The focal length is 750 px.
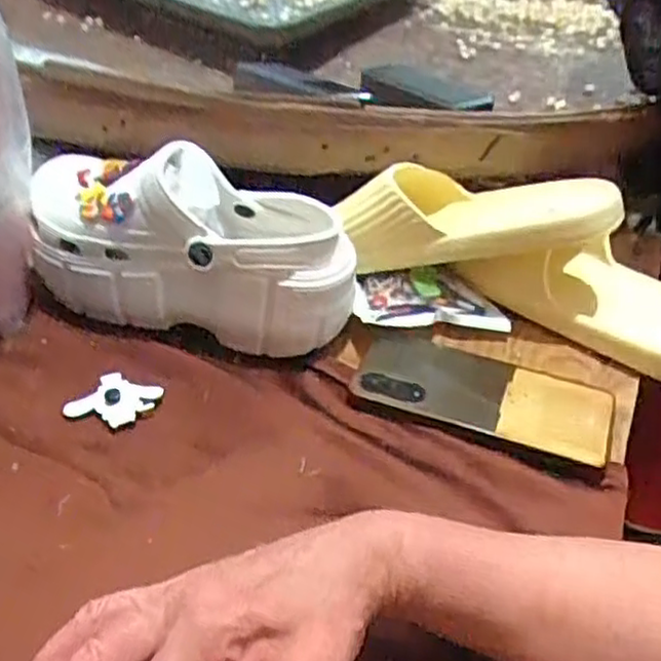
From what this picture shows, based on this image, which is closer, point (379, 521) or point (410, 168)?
point (379, 521)

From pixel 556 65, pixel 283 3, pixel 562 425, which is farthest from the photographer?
pixel 283 3

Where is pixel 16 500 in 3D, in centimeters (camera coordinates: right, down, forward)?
(-17.8, 9.6, 42.0)

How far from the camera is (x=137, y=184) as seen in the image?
0.476m

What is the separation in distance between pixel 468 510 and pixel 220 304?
0.206 metres

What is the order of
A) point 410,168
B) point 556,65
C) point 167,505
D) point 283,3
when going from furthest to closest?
point 283,3
point 556,65
point 410,168
point 167,505

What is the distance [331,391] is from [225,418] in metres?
0.072

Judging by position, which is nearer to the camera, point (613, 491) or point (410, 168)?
point (613, 491)

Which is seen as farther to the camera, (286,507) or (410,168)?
(410,168)

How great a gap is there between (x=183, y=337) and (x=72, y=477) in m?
0.128

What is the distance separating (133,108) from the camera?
1.778ft

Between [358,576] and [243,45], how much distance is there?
69.0cm

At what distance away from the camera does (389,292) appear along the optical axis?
1.773 ft

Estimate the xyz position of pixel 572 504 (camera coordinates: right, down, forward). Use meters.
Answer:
(0.140, 0.101, 0.433)

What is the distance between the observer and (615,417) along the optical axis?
1.581 ft

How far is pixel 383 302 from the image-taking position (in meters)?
0.533

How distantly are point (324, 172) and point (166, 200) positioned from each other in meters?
0.151

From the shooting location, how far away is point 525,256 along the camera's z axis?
1.703 feet

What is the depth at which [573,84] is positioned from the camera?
83.4 centimetres

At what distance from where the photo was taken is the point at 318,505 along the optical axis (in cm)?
42.5

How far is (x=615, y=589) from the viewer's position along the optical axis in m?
0.331

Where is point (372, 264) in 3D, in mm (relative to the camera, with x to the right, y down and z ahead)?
(31, -49, 550)

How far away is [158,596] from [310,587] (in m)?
0.064
